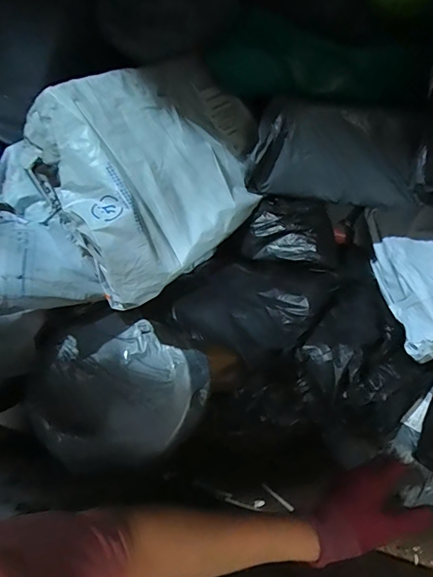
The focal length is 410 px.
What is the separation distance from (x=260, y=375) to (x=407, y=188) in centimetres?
31.7

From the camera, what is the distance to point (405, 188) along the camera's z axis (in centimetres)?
54.5

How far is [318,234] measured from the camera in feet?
1.806

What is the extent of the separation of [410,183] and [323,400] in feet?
1.001

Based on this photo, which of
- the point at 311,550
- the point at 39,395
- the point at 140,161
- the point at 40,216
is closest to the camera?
the point at 311,550

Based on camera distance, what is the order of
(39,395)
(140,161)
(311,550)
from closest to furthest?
(311,550), (140,161), (39,395)

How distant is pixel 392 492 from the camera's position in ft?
1.440

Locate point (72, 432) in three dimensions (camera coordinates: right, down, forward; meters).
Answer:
(-0.202, 0.202, 0.573)

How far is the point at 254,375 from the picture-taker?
56.1 cm

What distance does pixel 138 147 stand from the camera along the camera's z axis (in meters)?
0.488

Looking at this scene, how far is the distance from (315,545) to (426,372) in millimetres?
300

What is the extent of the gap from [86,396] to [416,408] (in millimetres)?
471

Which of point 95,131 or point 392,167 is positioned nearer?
point 95,131

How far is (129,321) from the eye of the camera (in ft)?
2.075

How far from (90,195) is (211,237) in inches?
6.04

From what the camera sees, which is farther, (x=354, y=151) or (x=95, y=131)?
(x=354, y=151)

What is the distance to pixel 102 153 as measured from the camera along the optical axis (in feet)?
1.483

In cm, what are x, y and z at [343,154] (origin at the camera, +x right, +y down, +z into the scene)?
(16.6, -17.5, 53.4)

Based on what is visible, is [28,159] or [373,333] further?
[373,333]

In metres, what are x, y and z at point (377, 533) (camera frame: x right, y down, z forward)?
(0.169, 0.256, 0.428)

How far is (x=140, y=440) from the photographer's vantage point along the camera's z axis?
557 mm

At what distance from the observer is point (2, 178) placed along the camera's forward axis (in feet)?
1.800

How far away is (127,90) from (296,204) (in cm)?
26.1
